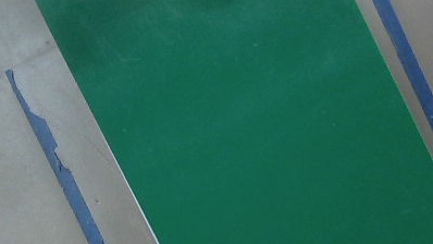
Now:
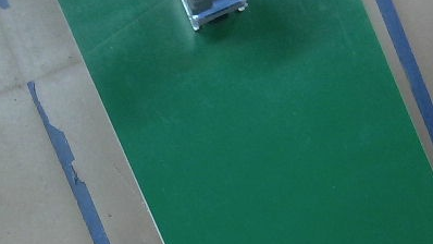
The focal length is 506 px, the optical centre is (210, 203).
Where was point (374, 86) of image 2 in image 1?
[353, 48]
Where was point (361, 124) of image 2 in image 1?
[342, 88]
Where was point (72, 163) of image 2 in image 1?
[55, 151]
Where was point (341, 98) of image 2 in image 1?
[319, 62]
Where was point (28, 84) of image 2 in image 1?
[7, 72]
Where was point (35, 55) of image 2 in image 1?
[11, 42]
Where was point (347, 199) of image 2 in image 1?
[332, 166]
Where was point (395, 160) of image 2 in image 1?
[379, 123]
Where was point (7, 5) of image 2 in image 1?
out of view
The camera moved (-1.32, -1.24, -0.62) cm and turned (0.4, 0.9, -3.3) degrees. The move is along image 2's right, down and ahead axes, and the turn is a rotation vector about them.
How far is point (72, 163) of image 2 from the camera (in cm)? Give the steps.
In image 1: (55, 151)
Lens distortion: small
Without the rotation = (55, 151) rotated by (-0.4, -0.9, 3.3) degrees = (50, 145)
Disparity in x = 50 - 72 = -22 px
Pixels from centre = 50 - 210 = -160 px
Depth = (focal length · move right - pixels from centre · move ahead) / disparity = (506 · (-1.32) - (-160) · (-0.62)) / (-22) = (-667.92 - 99.2) / (-22) = -767.12 / (-22) = 34.9 cm
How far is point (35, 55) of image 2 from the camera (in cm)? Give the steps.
In image 1: (11, 42)
Lens distortion: small
Without the rotation = (11, 42) rotated by (-0.4, -0.9, 3.3) degrees = (12, 33)
Disparity in x = 12 - 35 = -23 px
Pixels from centre = 12 - 210 = -198 px
Depth = (focal length · move right - pixels from centre · move ahead) / disparity = (506 · (-1.32) - (-198) · (-0.62)) / (-23) = (-667.92 - 122.76) / (-23) = -790.68 / (-23) = 34.4 cm
